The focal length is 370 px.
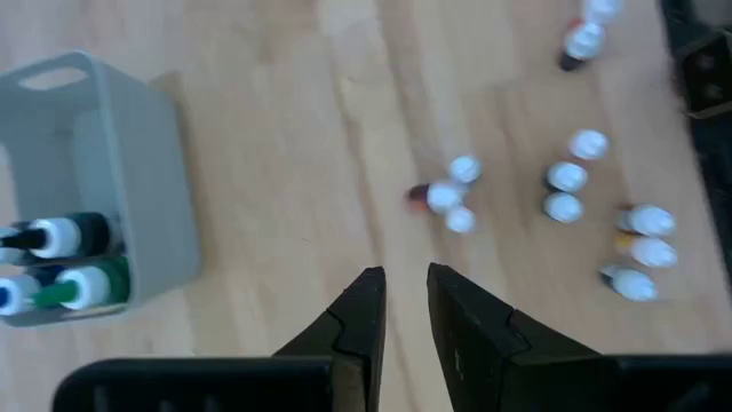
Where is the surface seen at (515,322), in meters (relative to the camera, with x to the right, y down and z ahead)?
(0.028, 0.021, 0.070)

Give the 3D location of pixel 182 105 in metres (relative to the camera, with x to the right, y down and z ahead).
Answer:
(-0.168, -0.095, 0.332)

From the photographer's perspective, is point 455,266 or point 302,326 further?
point 302,326

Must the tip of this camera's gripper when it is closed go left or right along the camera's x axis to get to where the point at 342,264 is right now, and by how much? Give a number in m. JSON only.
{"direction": "left", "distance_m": 0.032}

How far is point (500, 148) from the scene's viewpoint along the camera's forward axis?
0.894 feet

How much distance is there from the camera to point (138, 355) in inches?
13.96

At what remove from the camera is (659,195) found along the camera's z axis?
25.0 centimetres

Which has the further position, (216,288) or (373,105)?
(216,288)

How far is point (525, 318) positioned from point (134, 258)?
0.27m

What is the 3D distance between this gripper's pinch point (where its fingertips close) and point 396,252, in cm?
18.5

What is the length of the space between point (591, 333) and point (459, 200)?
136mm

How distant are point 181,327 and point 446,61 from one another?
0.33 m

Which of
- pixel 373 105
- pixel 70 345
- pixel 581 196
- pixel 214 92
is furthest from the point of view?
pixel 70 345

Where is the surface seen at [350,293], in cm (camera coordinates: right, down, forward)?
(-0.4, 1.9, 8.5)

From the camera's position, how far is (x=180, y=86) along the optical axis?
33.1 centimetres

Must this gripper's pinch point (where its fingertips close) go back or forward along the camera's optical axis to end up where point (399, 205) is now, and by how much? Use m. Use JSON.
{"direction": "forward", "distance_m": 0.181}

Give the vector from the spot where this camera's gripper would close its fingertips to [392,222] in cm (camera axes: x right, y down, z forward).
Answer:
(0.9, -1.0, 18.3)

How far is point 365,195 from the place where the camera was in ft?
0.97

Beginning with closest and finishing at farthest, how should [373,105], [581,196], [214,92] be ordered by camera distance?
[581,196]
[373,105]
[214,92]

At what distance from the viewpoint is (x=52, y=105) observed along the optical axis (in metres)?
0.34

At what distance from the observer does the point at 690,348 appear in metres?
0.25

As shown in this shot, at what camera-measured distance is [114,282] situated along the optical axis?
260 millimetres

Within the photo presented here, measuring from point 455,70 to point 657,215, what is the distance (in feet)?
0.53

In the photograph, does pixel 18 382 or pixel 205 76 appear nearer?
pixel 205 76

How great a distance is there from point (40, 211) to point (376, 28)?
33.4 cm

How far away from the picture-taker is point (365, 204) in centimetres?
29.7

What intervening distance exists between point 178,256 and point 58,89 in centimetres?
18.5
